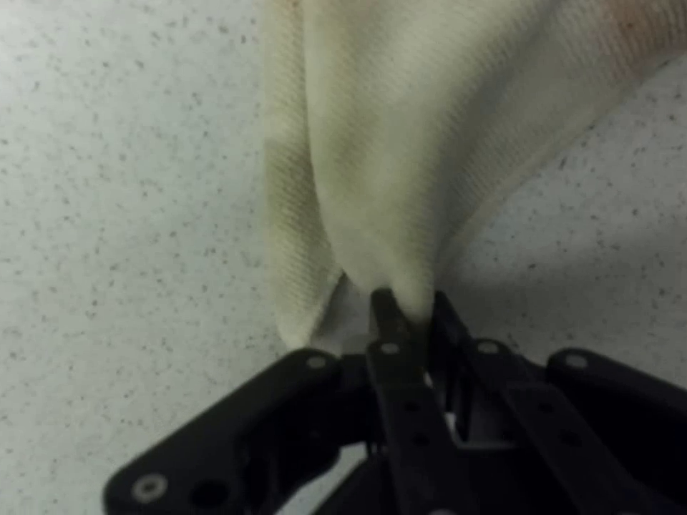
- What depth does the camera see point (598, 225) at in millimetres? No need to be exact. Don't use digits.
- One hundred ninety-one millimetres.
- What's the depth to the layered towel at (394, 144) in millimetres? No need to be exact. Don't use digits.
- One hundred fifty millimetres.
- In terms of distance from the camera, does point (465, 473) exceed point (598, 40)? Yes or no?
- No.
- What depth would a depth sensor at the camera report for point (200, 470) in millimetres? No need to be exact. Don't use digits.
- Eighty-seven millimetres.
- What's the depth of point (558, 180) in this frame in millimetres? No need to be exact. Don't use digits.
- One hundred eighty-three millimetres.
